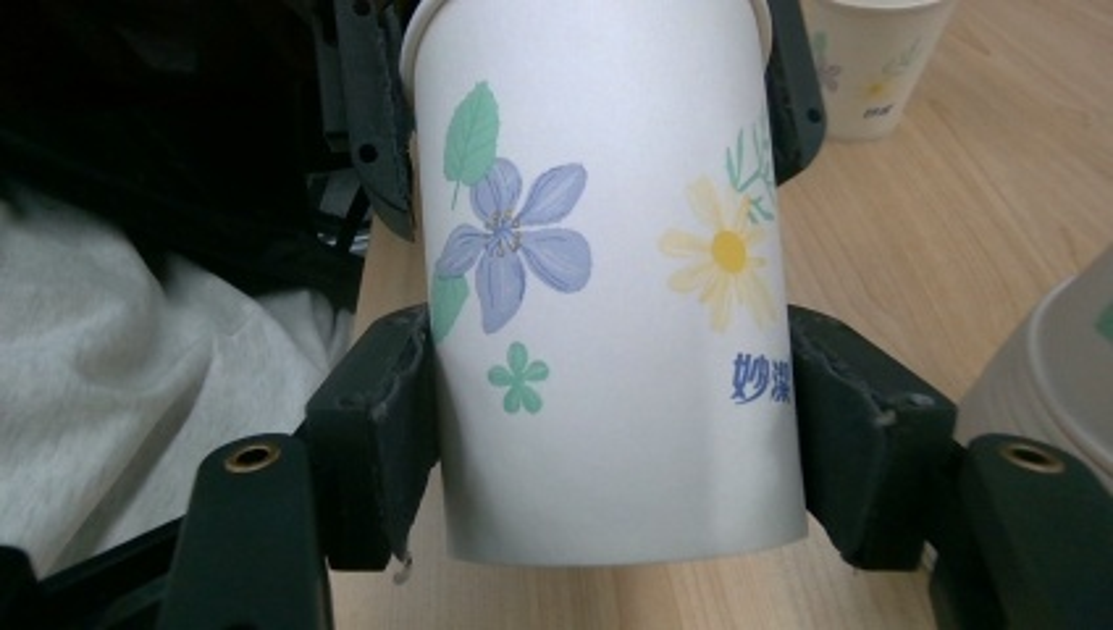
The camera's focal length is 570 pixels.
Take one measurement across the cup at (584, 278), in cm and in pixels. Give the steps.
Actual size ≈ 4.8 cm
Edges: (428, 290), (779, 264)
Size in pixels = √((779 - 428)² + (290 - 264)²) = 352 px
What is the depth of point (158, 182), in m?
0.291
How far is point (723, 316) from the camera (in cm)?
7.1
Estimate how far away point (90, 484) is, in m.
0.201
